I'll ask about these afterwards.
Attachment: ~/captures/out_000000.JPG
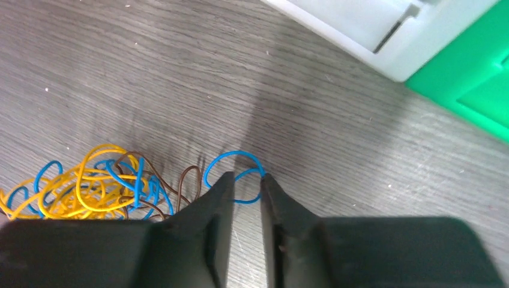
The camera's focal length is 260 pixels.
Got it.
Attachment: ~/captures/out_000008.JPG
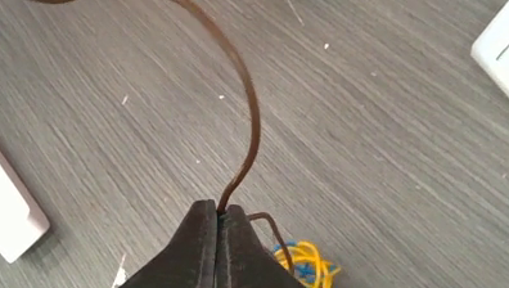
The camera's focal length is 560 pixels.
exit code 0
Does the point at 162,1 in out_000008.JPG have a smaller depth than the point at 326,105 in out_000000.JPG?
nope

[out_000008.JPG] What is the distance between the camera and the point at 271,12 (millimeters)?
375

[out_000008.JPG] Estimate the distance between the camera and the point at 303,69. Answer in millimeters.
349

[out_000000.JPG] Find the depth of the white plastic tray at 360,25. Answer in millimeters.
91

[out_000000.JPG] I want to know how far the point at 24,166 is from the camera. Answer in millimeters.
219

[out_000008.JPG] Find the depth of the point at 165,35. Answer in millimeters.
391

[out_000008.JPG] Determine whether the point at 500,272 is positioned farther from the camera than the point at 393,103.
nope

